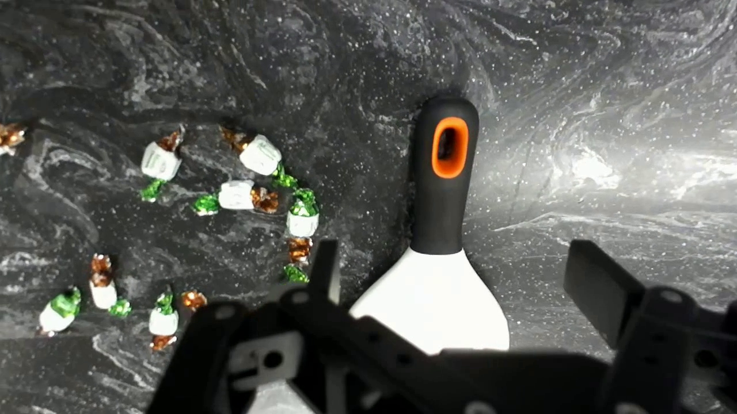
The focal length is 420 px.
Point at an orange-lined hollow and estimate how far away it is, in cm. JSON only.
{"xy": [449, 165], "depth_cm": 25.8}
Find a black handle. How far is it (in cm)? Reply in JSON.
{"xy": [446, 128], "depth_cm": 25.1}
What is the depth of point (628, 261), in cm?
33.1
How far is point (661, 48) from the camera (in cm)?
25.0
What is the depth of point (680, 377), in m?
0.080
